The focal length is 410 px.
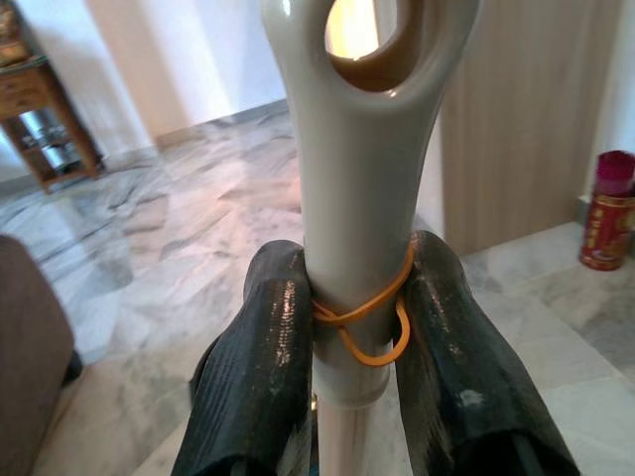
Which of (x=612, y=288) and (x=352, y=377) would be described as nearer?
(x=352, y=377)

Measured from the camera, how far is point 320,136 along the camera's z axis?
62mm

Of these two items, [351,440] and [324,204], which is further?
[351,440]

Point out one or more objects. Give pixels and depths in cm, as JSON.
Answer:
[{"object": "broom handle", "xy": [362, 178], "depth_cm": 6.3}]

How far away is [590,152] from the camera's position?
3.679 feet

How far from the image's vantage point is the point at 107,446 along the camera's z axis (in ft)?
3.191

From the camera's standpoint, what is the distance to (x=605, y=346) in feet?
3.011

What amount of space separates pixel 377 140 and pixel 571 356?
1.062 meters

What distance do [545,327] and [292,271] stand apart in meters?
1.082

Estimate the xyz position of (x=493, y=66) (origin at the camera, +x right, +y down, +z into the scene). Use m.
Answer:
(0.390, -0.385, 0.916)

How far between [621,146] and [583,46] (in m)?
0.284

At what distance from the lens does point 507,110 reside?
3.234ft

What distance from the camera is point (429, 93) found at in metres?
0.061

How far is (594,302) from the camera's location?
1006 mm

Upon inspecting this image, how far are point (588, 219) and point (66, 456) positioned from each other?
1.442 metres

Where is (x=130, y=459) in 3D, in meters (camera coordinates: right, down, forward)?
(-0.445, 0.520, 0.934)

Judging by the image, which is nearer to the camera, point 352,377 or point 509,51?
point 352,377

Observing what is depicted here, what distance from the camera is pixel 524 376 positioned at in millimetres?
66
